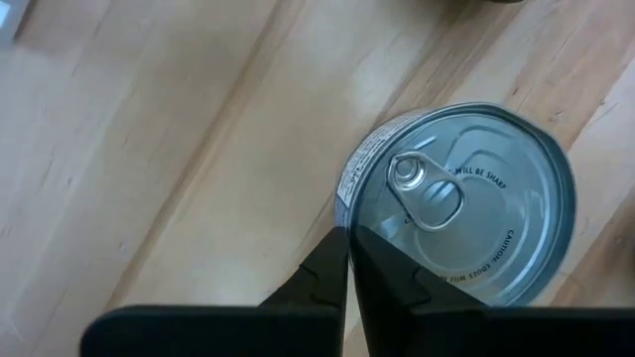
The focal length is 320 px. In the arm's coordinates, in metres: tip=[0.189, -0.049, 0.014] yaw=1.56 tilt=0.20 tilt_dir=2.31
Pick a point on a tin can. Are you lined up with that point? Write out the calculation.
Tin can: pixel (457, 184)
Going straight down, the gripper lands at: (335, 213)
Offset right in the image ≈ 0.040 m
Offset up in the image ≈ 0.016 m
Image right, in the arm's axes = (cos(yaw), sin(yaw)) = (cos(1.56), sin(1.56)) = (0.011, 1.000)
Image up, in the arm's axes = (-sin(yaw), cos(yaw)) = (-1.000, 0.011)
Move = offset right · image right + offset up · image up = 0.040 · (0.011, 1.000) + 0.016 · (-1.000, 0.011) = (-0.016, 0.040) m
Target = tip + move = (0.189, -0.049) + (-0.016, 0.040) = (0.173, -0.009) m
Distance to move = √((-0.016)² + 0.040²) = 0.043 m
Lined up (within 0.02 m)? 0.043 ≥ 0.02, so no
